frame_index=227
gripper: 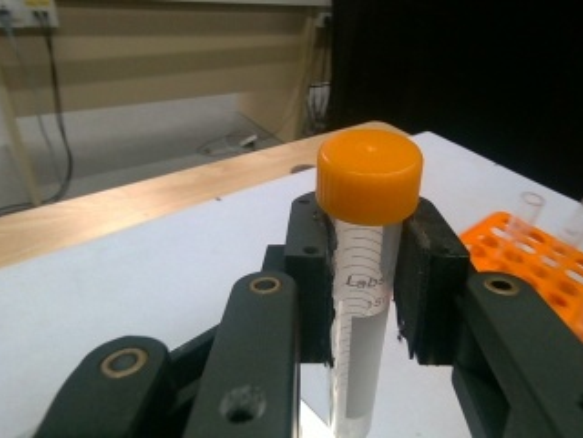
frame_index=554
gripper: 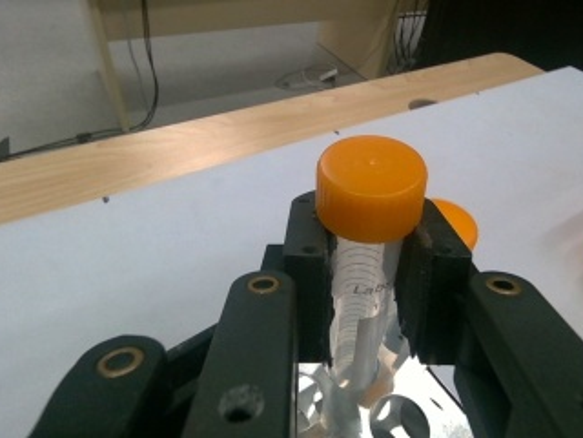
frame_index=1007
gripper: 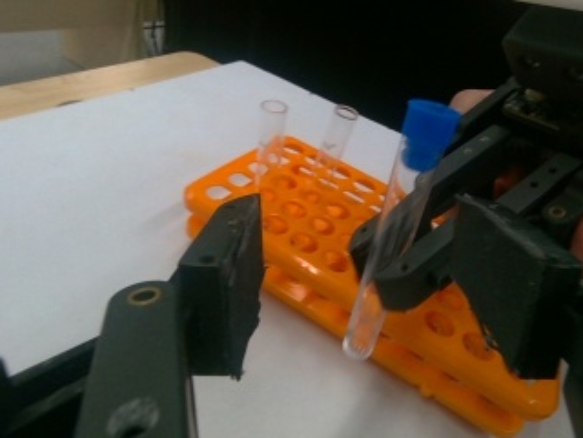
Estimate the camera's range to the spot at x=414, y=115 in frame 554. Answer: About 1.3 feet.
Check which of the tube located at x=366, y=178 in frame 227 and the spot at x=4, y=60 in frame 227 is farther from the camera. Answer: My answer is the spot at x=4, y=60 in frame 227.
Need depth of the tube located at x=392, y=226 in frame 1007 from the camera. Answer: Roughly 0.4 feet.
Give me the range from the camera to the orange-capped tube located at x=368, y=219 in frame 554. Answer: It's 0.3 feet away.
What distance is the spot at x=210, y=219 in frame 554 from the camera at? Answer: It's roughly 0.9 feet from the lens.
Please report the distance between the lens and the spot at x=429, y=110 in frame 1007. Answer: Maybe 0.4 feet.
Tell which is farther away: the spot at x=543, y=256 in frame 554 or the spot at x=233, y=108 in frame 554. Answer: The spot at x=233, y=108 in frame 554 is further.
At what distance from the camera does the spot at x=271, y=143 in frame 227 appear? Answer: 6.9 feet or so.
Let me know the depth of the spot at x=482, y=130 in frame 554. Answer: Close to 1.3 feet.
